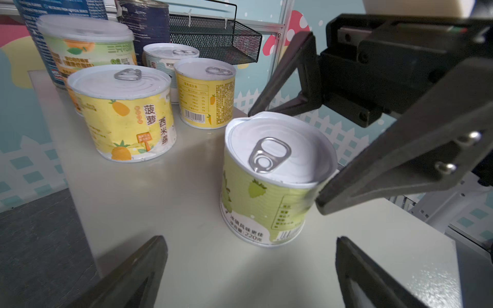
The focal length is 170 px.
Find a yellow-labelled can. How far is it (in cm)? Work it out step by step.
Position in the image: (204, 76)
Edges: (178, 93), (234, 93)
Apparent size = 234 - 178 = 56 px
Physical size ≈ 6.7 cm
Depth = focal length × physical size / apparent size = 170 × 6.7 / 56 = 20.3 cm
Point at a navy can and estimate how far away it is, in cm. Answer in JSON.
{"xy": [144, 15], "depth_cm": 24.7}
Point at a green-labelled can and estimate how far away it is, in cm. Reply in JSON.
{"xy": [280, 155], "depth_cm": 10.6}
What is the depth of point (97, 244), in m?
0.11
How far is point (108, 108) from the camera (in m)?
0.13
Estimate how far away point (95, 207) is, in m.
0.12
